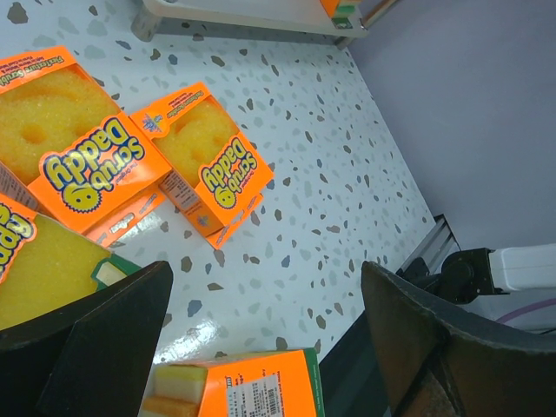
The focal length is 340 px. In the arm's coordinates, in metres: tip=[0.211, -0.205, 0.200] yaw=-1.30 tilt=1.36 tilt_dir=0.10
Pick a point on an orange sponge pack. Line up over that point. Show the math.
Orange sponge pack: pixel (217, 180)
Where the gripper would land: (127, 319)
Error right in the image: about 0.048 m
Error up in the image: about 0.133 m
Image right, in the arm's axes = (cos(yaw), sin(yaw)) = (cos(-1.30), sin(-1.30)) = (0.267, -0.964)
Image up, in the arm's axes = (-sin(yaw), cos(yaw)) = (0.964, 0.267)
Move = error right * image right + error up * image up = 0.048 * (0.267, -0.964) + 0.133 * (0.964, 0.267) = (0.141, -0.011) m
New position = tip + move = (0.211, -0.205) + (0.141, -0.011) = (0.352, -0.216) m
Distance to move = sqrt(0.141^2 + (-0.011)^2) = 0.141 m
Lined up before the move (within 0.02 m)? 0.141 >= 0.02, so no
